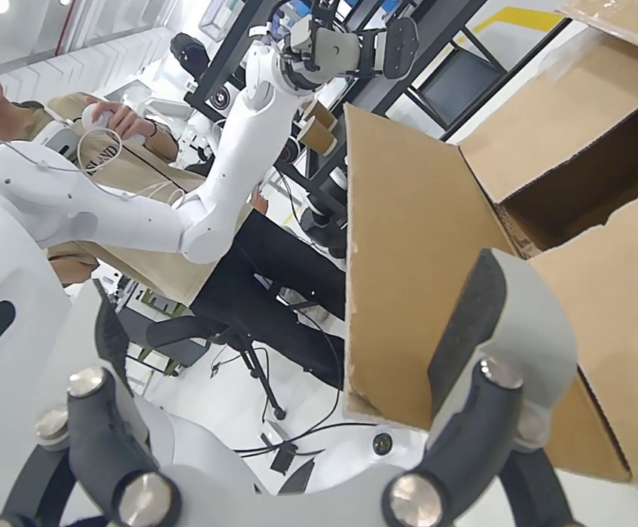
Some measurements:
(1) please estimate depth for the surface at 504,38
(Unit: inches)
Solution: 70.6 inches
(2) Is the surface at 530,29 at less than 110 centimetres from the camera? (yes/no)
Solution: No
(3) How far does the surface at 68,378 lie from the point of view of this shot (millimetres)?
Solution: 80 millimetres
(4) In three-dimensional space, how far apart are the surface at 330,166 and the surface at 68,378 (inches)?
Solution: 31.7 inches
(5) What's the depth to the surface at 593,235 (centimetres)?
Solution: 18.4 centimetres
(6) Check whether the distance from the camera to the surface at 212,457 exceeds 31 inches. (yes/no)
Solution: No
